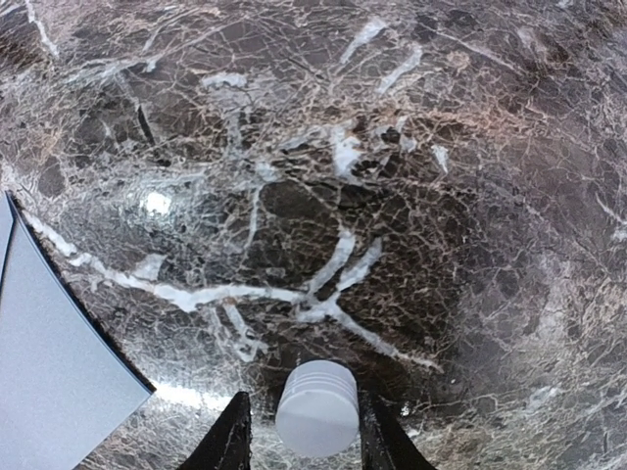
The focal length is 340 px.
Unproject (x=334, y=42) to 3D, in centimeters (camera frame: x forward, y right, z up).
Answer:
(9.9, 1.0, 6.4)

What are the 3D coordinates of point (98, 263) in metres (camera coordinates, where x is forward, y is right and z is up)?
(0.107, -0.075, -0.010)

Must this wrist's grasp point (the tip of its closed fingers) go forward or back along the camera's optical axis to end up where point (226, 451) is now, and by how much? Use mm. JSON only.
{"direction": "back", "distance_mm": 30}

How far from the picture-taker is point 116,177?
10.5 cm

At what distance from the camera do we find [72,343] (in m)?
0.108

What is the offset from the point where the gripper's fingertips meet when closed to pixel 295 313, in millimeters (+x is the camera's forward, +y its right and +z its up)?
(10, -3, 28)

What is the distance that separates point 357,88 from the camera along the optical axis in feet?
0.325

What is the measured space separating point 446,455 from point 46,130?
0.207 metres

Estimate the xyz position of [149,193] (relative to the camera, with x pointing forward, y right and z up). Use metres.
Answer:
(0.105, -0.052, 0.014)

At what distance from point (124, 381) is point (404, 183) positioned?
12.2 centimetres

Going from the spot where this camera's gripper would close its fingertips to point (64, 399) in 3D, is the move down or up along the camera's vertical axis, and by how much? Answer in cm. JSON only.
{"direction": "down", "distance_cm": 2.0}

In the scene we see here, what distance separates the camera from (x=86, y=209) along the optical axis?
107 millimetres

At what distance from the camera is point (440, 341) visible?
0.330ft

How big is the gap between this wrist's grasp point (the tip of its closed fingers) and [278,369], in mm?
16

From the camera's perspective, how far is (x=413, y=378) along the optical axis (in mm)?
102

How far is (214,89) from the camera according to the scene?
0.334 feet

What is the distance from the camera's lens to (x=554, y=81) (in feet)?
0.307

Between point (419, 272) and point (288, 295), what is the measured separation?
4.2cm

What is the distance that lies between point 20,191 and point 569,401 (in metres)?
0.251

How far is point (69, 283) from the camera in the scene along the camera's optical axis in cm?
10.9

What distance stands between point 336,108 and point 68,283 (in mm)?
119

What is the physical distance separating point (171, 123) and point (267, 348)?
81mm
